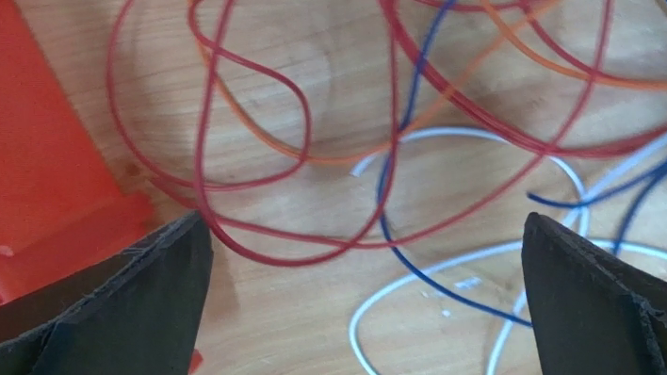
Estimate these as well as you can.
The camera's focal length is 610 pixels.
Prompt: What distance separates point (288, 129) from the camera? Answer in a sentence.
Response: It's 20.9cm away.

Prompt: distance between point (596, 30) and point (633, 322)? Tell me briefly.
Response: 12.1cm or so.

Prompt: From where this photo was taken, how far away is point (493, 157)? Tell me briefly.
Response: Somewhere near 19.6cm.

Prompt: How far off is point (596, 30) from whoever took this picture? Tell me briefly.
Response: 17.9cm from the camera.

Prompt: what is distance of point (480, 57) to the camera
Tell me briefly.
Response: Roughly 18.8cm from the viewpoint.

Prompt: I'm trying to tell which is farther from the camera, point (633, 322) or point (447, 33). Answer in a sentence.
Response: Point (447, 33) is more distant.

